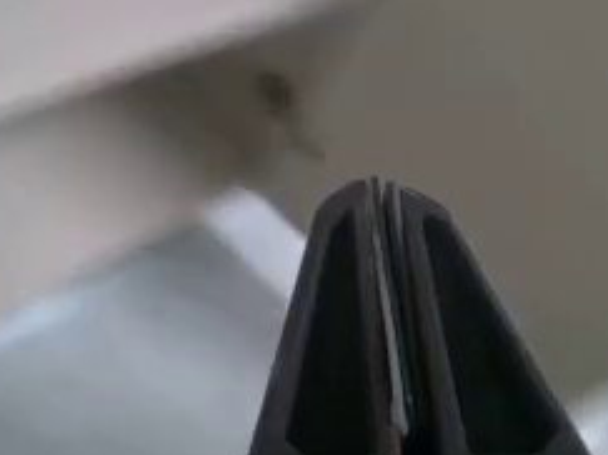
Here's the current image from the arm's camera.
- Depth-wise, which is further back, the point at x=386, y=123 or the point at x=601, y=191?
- The point at x=386, y=123.
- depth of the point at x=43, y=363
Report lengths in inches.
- Roughly 31.9 inches.
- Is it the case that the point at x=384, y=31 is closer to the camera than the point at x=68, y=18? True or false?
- False.
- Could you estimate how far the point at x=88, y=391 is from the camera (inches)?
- Roughly 32.1 inches.
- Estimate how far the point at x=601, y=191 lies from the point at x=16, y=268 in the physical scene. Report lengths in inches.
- Roughly 19.3 inches.
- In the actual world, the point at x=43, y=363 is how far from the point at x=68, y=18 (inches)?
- Roughly 15.8 inches.
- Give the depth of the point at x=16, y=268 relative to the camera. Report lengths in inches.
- Roughly 28.2 inches.
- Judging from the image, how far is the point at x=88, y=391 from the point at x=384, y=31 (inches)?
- Roughly 17.9 inches.
